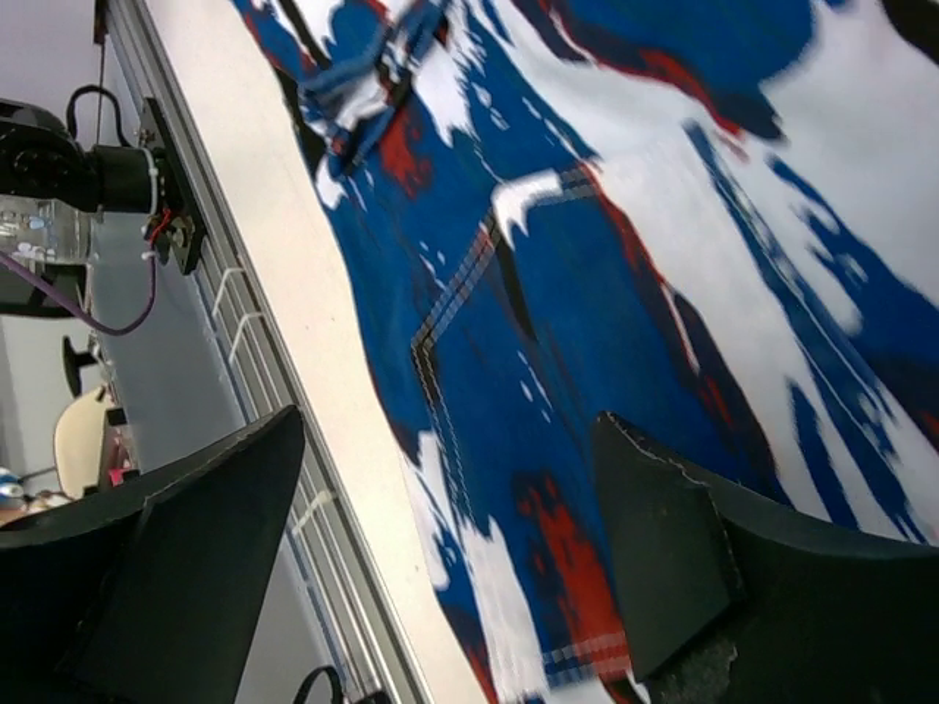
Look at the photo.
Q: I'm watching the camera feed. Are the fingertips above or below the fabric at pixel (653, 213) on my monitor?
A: Below.
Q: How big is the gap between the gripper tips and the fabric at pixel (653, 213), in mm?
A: 85 mm.
